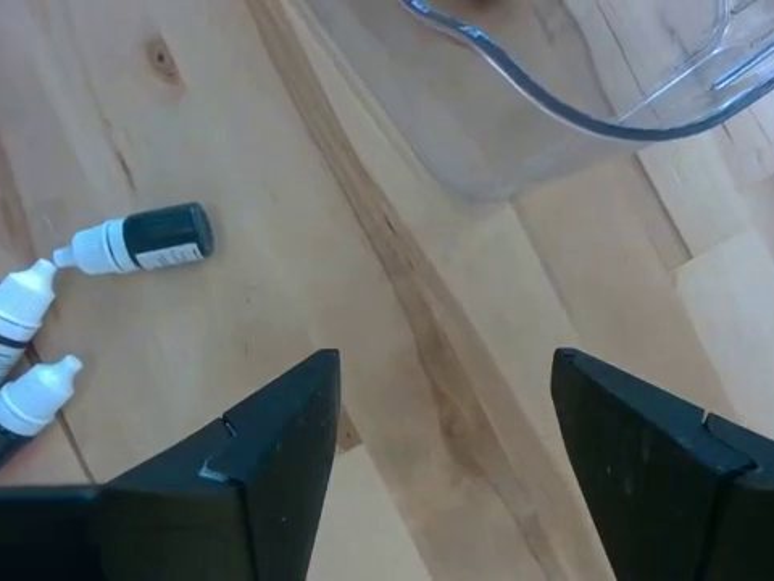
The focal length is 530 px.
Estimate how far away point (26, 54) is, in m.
0.18
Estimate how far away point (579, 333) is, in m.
0.20
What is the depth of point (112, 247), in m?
0.17
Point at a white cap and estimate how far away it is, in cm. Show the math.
Pixel: (26, 404)
Endpoints: (24, 375), (55, 411)
Span in the image = √((55 − 24)² + (411 − 375)²) = 48 px
Actual span ≈ 1.5 cm
Depth = focal length × actual span ÷ span in the image = 530 × 1.5 ÷ 48 = 16.6 cm
